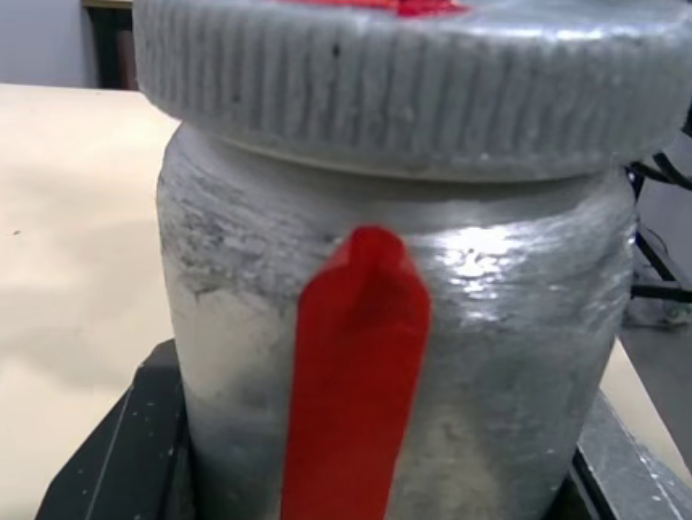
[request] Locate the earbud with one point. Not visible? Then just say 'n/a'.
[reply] n/a
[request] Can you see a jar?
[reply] Yes.
